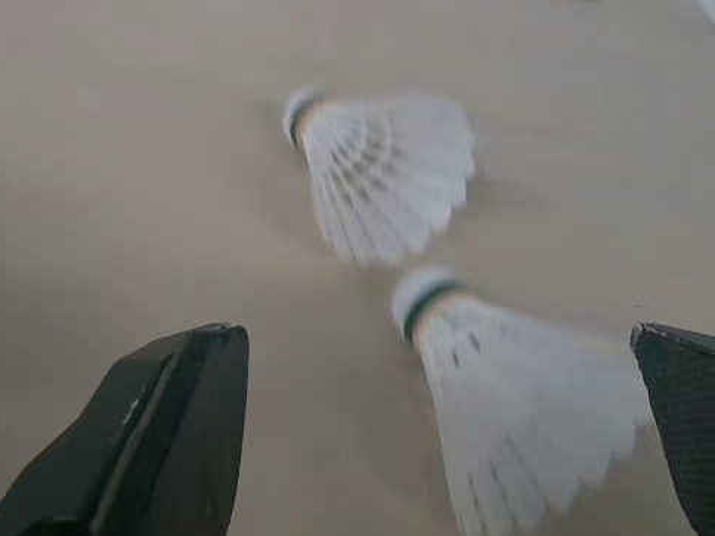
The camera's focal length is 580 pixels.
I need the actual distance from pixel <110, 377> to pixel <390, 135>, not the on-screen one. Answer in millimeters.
I get 153 millimeters.
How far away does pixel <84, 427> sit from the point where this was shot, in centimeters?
Looks like 6.3 centimeters.
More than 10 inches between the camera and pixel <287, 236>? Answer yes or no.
No
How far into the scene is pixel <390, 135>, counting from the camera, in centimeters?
Maybe 20.6 centimeters.
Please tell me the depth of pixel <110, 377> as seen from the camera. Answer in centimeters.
Depth: 7.1 centimeters.
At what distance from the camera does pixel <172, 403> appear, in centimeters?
Roughly 6.8 centimeters from the viewpoint.
